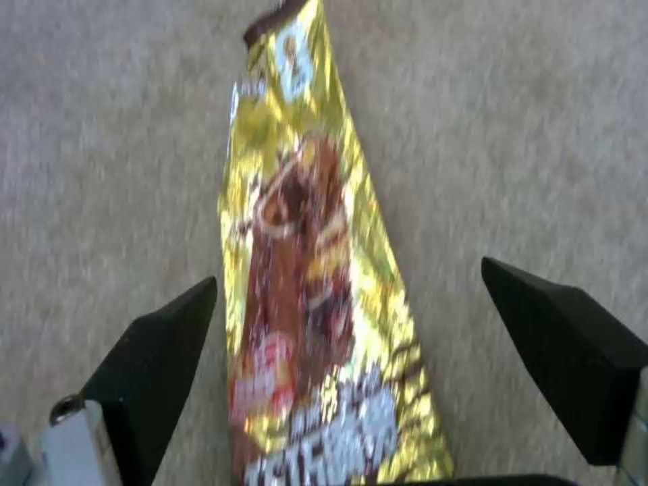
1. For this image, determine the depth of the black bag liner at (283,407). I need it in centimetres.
I can't spot any black bag liner.
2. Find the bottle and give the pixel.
There isn't a bottle in this view.
3. Work out how far pixel (212,196) is from the camera's viewpoint. I need it in centimetres.
Roughly 16.0 cm from the viewpoint.
4. How far away does pixel (629,184) sit from the point where this was shot in centimetres?
The camera is 16.4 cm from pixel (629,184).
5. Give the pixel coordinates of the gold wrapper.
(310,270)
